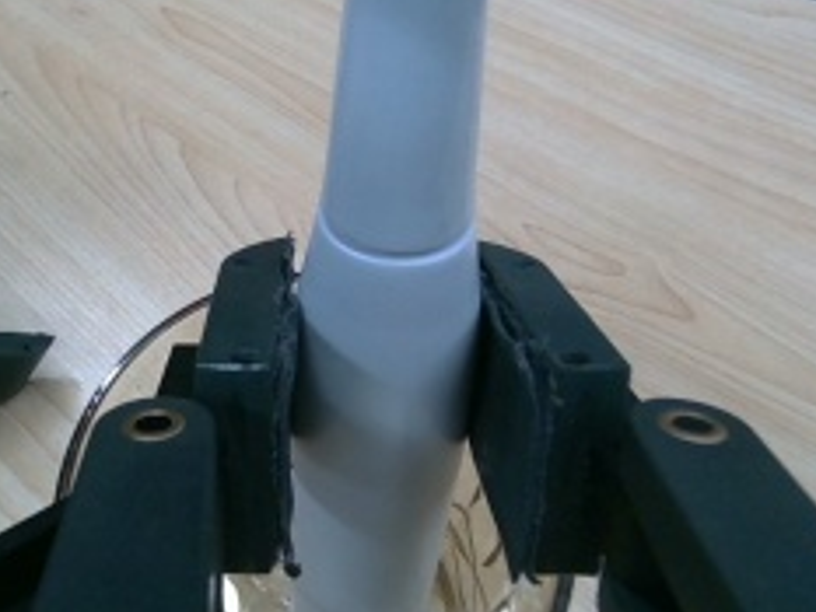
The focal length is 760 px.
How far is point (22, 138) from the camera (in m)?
0.31
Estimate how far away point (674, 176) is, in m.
0.28
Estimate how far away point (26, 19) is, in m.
0.35
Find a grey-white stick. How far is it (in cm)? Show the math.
Location: (393, 236)
Edge pixels: (307, 251), (479, 258)
Size in pixels = √((479 - 307)² + (258 - 251)²) = 172 px
True size ≈ 1.9 cm
Distance = focal length × true size / size in pixels = 760 × 1.9 / 172 = 8.4 cm
